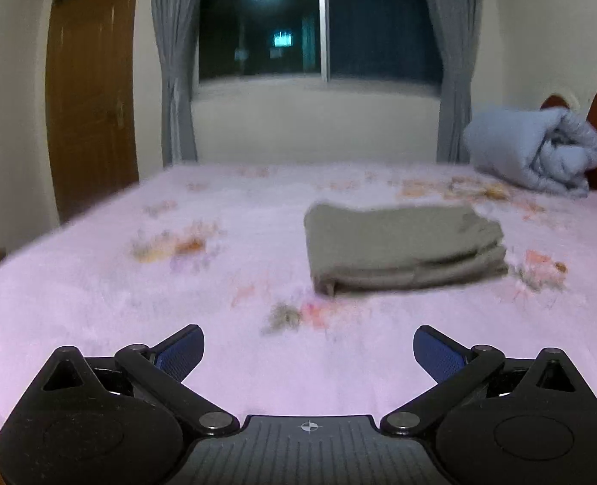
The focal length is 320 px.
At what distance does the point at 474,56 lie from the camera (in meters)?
1.59

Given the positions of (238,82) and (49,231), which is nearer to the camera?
(238,82)

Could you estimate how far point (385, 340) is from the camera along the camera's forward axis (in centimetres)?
28.3

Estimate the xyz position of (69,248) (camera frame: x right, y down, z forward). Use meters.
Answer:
(-0.464, 0.009, 0.529)

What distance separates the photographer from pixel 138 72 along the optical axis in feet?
5.34

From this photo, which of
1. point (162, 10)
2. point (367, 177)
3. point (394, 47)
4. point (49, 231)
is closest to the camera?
point (367, 177)

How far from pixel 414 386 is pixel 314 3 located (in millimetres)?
2096

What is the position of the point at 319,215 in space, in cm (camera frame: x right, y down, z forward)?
(3.2, -4.3, 50.4)

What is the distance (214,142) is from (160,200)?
1.09m

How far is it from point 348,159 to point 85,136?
5.866ft

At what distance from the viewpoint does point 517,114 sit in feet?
3.10

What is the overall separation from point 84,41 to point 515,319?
2584mm

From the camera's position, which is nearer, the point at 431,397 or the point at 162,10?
the point at 431,397

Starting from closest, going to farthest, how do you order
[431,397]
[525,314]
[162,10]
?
[431,397], [525,314], [162,10]

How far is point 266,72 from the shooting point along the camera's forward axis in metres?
1.75

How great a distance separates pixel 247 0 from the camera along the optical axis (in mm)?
1569

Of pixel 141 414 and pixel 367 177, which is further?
pixel 367 177

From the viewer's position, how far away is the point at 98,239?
579mm

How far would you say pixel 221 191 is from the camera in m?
0.92

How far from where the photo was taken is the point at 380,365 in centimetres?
25.0

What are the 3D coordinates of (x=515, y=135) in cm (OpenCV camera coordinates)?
(76.5, -38.9, 90.1)

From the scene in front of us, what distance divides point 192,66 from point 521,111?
1.78 m

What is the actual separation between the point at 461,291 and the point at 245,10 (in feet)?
6.66
